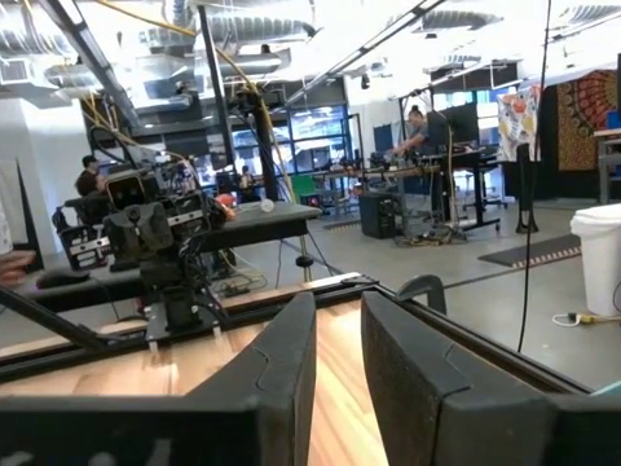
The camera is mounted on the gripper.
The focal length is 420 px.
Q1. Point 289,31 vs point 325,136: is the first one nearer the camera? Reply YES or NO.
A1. YES

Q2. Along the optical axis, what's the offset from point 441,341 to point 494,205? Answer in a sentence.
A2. Point 494,205 is 504cm farther back.

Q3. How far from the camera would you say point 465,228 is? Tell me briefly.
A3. Roughly 467cm.

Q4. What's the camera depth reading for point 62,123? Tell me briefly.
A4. 477cm, roughly.

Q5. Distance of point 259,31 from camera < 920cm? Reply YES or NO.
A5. YES

